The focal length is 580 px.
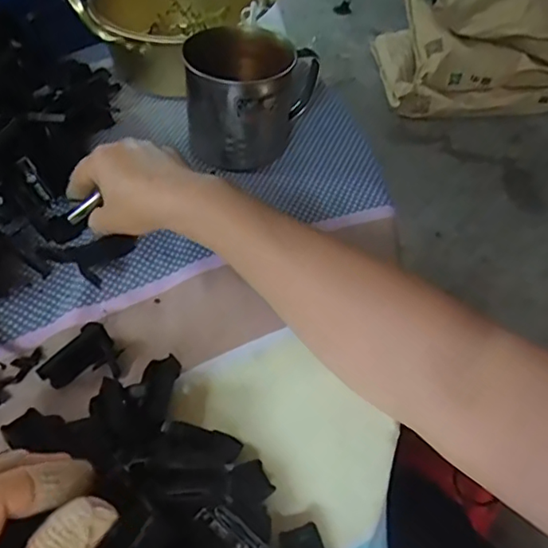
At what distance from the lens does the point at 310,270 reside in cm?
35.7

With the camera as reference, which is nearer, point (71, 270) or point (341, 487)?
point (341, 487)

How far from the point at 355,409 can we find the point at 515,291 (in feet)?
4.236

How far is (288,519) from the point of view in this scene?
0.320 m

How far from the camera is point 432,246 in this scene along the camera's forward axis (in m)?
1.613

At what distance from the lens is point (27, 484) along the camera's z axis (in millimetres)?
211

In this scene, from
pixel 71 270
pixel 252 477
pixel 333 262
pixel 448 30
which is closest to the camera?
pixel 252 477

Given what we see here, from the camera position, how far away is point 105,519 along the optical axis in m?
0.203

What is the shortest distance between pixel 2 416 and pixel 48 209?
0.171 meters

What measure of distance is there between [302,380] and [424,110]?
1937 mm

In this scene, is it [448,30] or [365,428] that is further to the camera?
[448,30]

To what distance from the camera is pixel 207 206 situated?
37.2 centimetres

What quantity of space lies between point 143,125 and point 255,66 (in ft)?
0.417

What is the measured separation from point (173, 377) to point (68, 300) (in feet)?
0.367

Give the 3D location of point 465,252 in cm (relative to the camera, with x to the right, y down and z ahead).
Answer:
(52.0, -5.9, 157.9)

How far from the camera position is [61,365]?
0.370 meters

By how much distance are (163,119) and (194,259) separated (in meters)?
0.200

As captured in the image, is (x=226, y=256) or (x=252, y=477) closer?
(x=252, y=477)

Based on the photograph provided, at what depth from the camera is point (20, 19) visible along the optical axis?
583 mm

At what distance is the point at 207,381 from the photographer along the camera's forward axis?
0.368 metres

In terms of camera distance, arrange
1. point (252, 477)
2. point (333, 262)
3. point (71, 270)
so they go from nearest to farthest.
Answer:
point (252, 477) < point (333, 262) < point (71, 270)

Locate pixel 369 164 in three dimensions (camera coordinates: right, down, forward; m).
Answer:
(0.086, -0.099, 0.526)

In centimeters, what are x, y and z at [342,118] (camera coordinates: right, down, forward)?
(6.6, -14.9, 55.6)
